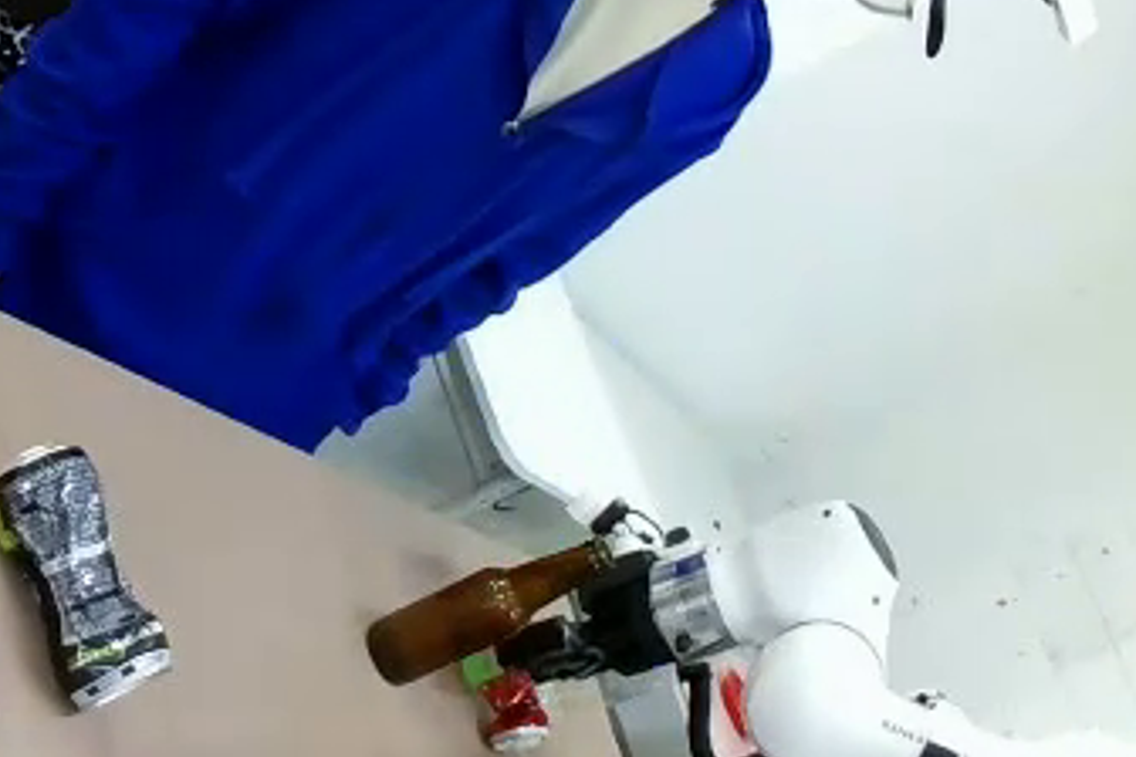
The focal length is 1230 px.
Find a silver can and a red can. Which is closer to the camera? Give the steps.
Silver can: at (76, 576), depth ≈ 59.8 cm
Red can: at (505, 714), depth ≈ 98.9 cm
Compare the depths: 59.8 < 98.9
Answer: silver can
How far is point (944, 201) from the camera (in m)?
2.516
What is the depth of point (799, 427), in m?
3.259
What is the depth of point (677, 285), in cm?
265.3
